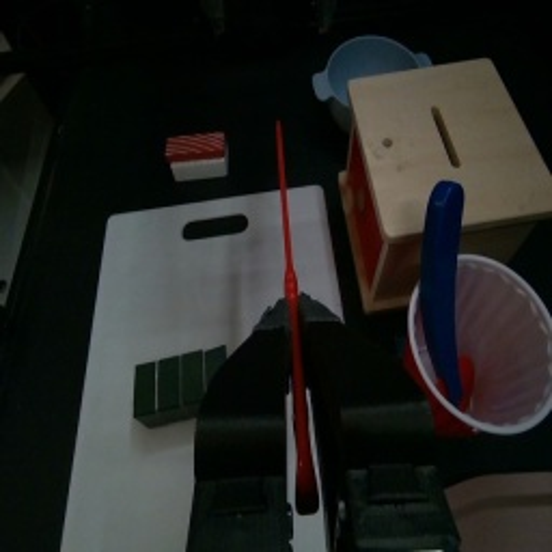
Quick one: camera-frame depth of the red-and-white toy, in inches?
16.4 in
